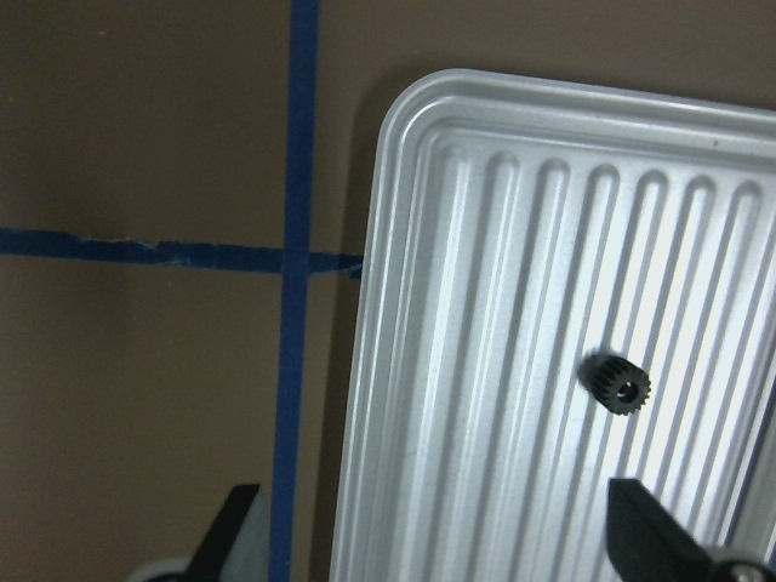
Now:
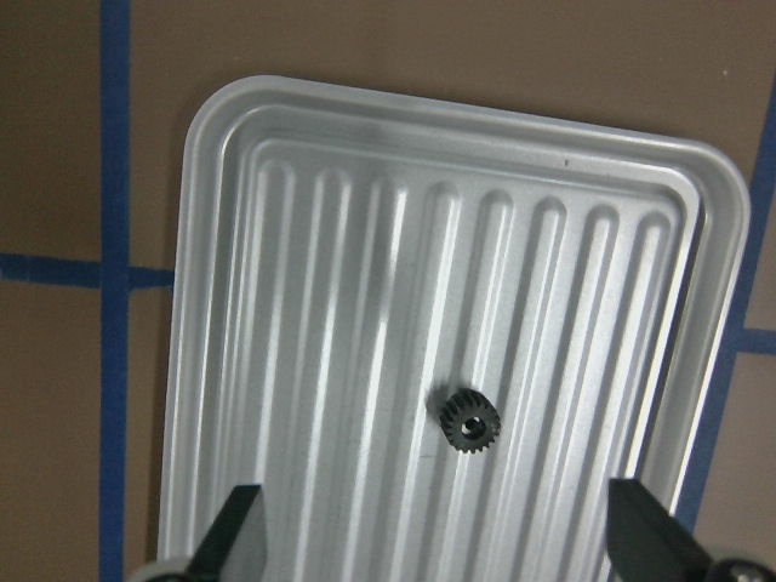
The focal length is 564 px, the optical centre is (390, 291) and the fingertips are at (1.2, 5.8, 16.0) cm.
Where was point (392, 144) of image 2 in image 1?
[559, 130]
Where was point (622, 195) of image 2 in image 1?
[766, 172]
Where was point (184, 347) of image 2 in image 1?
[367, 325]
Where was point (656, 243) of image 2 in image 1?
out of view
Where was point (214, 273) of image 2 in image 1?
[389, 256]
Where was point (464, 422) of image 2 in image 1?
[620, 387]
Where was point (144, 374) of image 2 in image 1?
[320, 354]
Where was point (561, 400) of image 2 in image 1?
[699, 368]
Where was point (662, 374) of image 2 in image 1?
out of view
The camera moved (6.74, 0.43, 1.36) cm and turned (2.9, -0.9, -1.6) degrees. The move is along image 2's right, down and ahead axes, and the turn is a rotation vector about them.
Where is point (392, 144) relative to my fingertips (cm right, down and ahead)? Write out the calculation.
Same point in image 1: (559, 130)
Lens distortion: small
Without the rotation = (559, 130) rotated by (-2.9, 0.9, 1.6) degrees = (570, 165)
Disparity in x = 570 − 392 = 178 px
Pixels from centre = 570 − 390 = 180 px
Depth = (focal length × move right − pixels from centre × move ahead) ÷ disparity = (564 × 6.74 − 180 × 1.36) ÷ 178 = (3801.36 − 244.8) ÷ 178 = 3556.56 ÷ 178 = 20.0 cm
Right of the camera = (x − centre x) × depth ÷ focal length = (392 − 390) × 20.0 ÷ 564 = 0.1 cm
Down from the camera = (y − centre y) × depth ÷ focal length = (144 − 291) × 20.0 ÷ 564 = -5.2 cm
Offset = (right, down, depth) − fingertips = (0.1, -5.2, 20.0) − (1.2, 5.8, 16.0) = (-1.1, -11.0, 4.0) cm
Between the fingers? no
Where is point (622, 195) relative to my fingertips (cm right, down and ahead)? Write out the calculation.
Same point in image 1: (766, 172)
Lens distortion: small
Without the rotation = (766, 172) rotated by (-2.9, 0.9, 1.6) degrees = (778, 211)
Disparity in x = 778 − 622 = 156 px
Pixels from centre = 778 − 390 = 388 px
Depth = (focal length × move right − pixels from centre × move ahead) ÷ disparity = (564 × 6.74 − 388 × 1.36) ÷ 156 = (3801.36 − 527.68) ÷ 156 = 3273.68 ÷ 156 = 21.0 cm
Right of the camera = (x − centre x) × depth ÷ focal length = (622 − 390) × 21.0 ÷ 564 = 8.6 cm
Down from the camera = (y − centre y) × depth ÷ focal length = (195 − 291) × 21.0 ÷ 564 = -3.6 cm
Offset = (right, down, depth) − fingertips = (8.6, -3.6, 21.0) − (1.2, 5.8, 16.0) = (7.4, -9.4, 5.0) cm
Between the fingers? no
